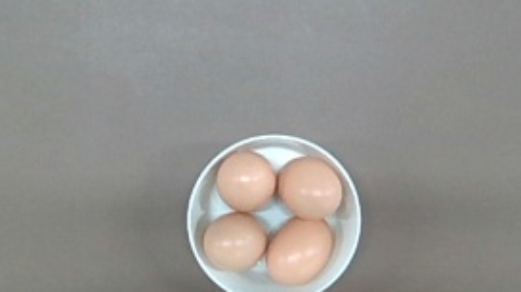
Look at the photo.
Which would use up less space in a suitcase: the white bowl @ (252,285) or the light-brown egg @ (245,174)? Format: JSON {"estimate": "the light-brown egg"}
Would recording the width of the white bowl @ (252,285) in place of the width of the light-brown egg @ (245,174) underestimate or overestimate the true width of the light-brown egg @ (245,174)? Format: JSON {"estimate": "overestimate"}
